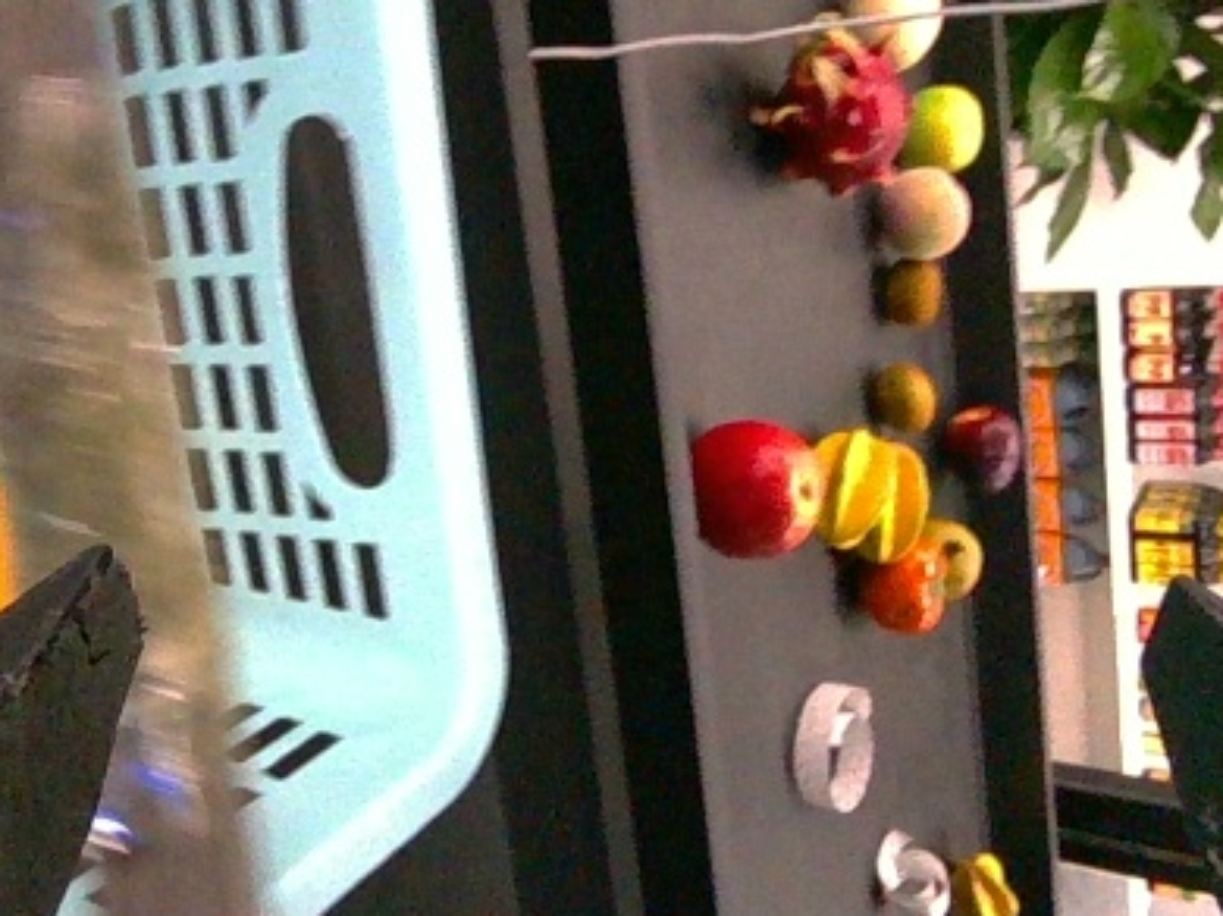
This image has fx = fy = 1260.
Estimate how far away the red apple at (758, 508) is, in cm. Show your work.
True span ≈ 9.4 cm
Opposite edges: (758, 421), (758, 556)
Apparent span = 556 − 421 = 135 px
Depth = focal length × true span / apparent span = 1260 × 9.4 / 135 = 87.7 cm
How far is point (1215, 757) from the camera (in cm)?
9.2
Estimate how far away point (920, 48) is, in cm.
108.4
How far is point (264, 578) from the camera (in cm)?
40.3
